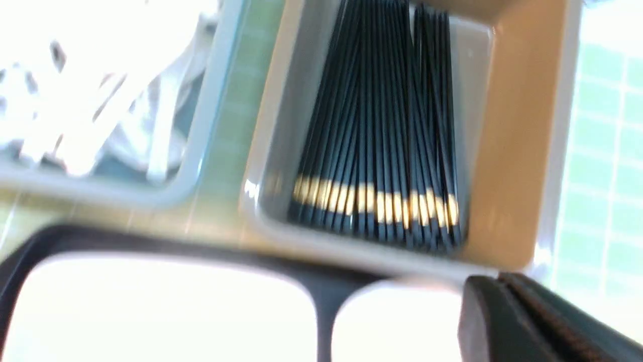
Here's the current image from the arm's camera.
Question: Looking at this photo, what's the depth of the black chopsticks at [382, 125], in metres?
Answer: 0.411 metres

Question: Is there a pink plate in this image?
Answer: no

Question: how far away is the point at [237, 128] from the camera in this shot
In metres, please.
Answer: 0.415 metres

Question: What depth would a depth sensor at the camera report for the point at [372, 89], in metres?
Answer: 0.420 metres

